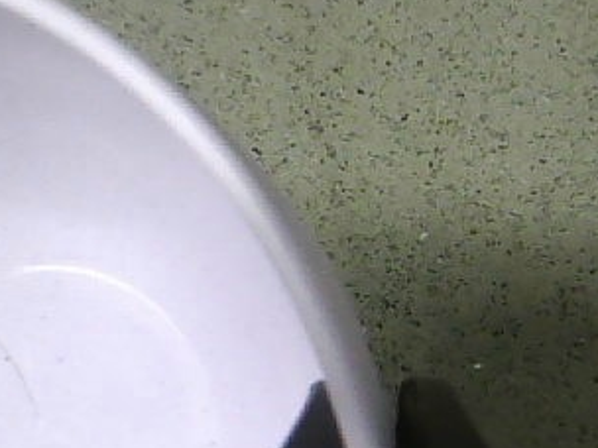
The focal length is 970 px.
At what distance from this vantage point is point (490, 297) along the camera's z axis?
0.367 metres

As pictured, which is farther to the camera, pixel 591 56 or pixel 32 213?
pixel 591 56

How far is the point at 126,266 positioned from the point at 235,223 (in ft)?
0.089

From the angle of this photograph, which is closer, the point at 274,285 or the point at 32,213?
the point at 274,285

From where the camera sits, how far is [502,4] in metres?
0.407

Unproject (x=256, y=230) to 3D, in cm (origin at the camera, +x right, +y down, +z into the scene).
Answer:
(-0.5, 0.1, 10.8)

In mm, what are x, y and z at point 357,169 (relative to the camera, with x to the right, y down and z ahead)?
(23, -22, 391)

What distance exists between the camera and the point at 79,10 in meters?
0.435

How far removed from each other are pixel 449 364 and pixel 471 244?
0.048 meters

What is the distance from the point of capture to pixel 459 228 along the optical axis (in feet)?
1.237

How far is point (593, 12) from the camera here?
0.401 metres

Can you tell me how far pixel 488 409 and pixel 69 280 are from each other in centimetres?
22.4

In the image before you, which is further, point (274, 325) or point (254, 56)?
point (254, 56)

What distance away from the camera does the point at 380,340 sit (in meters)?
0.368

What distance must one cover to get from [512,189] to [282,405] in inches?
9.87

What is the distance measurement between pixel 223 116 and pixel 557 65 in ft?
0.460

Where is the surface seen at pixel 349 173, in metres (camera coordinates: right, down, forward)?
(0.020, -0.020, 0.391)

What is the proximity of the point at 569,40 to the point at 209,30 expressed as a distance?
6.02 inches

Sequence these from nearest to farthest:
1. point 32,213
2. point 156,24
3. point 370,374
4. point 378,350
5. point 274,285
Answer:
point 370,374 → point 274,285 → point 32,213 → point 378,350 → point 156,24

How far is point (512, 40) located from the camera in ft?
1.316

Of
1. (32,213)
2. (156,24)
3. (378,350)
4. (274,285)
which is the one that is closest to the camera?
(274,285)

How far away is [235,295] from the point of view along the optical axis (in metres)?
0.150

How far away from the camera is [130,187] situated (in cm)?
15.3
